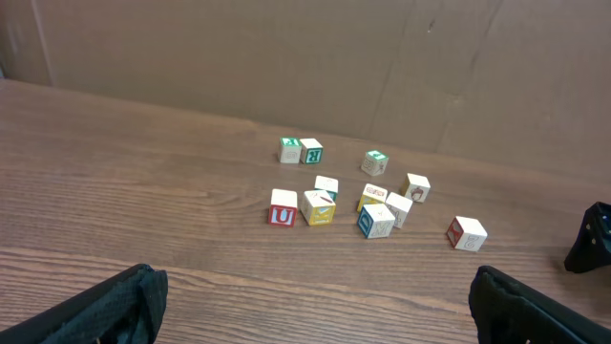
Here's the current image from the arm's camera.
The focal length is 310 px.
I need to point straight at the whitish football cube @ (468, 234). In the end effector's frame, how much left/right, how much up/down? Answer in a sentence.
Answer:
It's 195 mm to the right and 158 mm down in the gripper's frame.
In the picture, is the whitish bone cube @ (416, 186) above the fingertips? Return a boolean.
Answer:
True.
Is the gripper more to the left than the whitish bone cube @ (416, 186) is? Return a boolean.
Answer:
true
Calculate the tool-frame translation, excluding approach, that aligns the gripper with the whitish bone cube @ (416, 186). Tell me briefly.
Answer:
Move 158 mm to the right and 142 mm down.
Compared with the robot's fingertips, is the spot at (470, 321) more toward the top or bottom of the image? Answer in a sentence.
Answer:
The spot at (470, 321) is nearer the bottom of the image than the robot's fingertips.
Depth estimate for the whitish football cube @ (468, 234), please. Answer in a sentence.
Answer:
In this image, the depth of the whitish football cube @ (468, 234) is roughly 371 mm.
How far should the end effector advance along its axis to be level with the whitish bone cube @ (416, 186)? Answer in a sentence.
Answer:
The approach-axis offset between the TCP and the whitish bone cube @ (416, 186) is 321 mm.
